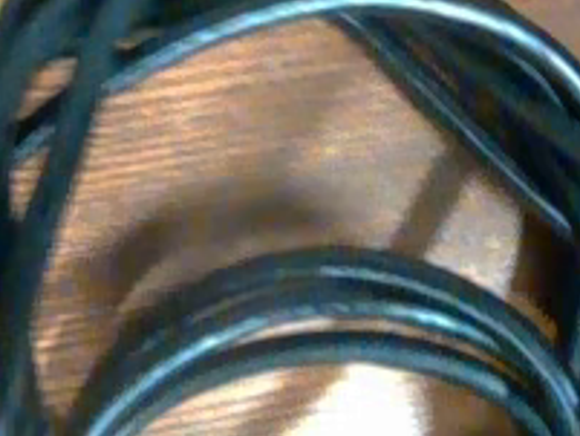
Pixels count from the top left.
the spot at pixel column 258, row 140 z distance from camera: 16.4 cm
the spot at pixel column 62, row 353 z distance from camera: 15.7 cm
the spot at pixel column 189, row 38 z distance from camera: 13.8 cm
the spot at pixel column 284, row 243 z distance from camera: 16.7 cm
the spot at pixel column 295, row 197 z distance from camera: 16.7 cm
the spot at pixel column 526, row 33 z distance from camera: 15.4 cm
